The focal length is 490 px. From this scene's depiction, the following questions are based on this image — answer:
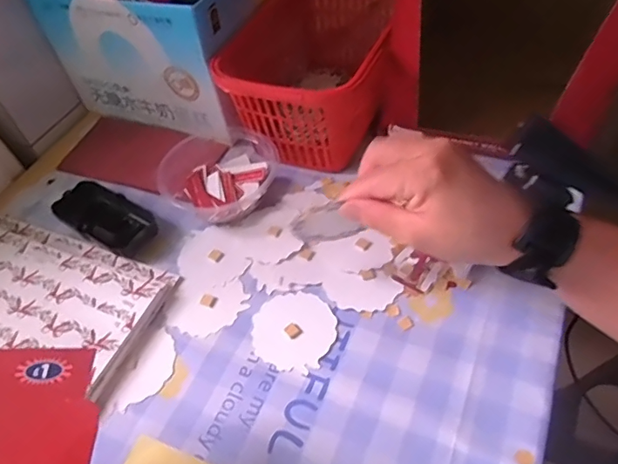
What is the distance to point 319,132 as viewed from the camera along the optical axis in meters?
0.462

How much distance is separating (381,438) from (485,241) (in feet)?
0.505

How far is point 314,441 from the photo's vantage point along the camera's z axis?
1.114 ft

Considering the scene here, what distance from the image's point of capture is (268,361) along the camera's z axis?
1.252 feet

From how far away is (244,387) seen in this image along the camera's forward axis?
0.370 meters

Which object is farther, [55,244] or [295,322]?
[55,244]

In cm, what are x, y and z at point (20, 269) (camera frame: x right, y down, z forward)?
(-26.7, 3.5, 44.7)

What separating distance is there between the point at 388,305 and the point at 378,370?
0.057 meters

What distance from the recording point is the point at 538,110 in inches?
23.16

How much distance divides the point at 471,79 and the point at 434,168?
358 millimetres

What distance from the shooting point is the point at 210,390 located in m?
0.371

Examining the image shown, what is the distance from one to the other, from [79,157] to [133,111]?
0.273 feet

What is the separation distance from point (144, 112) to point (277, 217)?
23.1 cm

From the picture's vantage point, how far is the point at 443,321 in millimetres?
389

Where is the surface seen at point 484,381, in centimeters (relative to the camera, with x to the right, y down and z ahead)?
(12.8, 10.9, 35.4)

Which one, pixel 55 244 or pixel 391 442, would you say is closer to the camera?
pixel 391 442

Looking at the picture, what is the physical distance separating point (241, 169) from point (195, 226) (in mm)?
76

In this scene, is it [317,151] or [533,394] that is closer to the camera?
[533,394]

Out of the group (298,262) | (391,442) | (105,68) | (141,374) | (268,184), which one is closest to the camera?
(391,442)

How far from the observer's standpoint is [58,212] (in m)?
0.477

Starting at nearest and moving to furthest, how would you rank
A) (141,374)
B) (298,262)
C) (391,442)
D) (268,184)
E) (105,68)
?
(391,442)
(141,374)
(298,262)
(268,184)
(105,68)

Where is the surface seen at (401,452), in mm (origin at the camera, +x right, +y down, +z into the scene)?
(63, 150, 329)

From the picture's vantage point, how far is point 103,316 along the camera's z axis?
0.408 metres
